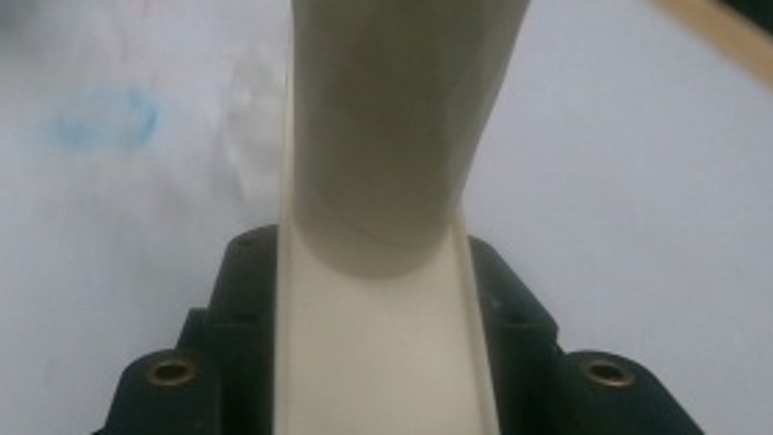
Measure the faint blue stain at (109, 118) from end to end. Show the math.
Physical size ≈ 5.0 cm
Edges: (56, 121), (155, 116)
Size in the image = √((155 - 56)² + (121 - 116)²) = 99 px
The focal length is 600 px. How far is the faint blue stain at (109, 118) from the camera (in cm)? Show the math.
Depth = focal length × physical size / size in the image = 600 × 5.0 / 99 = 30.3 cm
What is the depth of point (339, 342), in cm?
8.1
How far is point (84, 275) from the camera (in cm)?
25.6
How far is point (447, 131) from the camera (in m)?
0.072
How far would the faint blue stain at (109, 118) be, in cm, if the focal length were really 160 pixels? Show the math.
Depth = focal length × physical size / size in the image = 160 × 5.0 / 99 = 8.1 cm
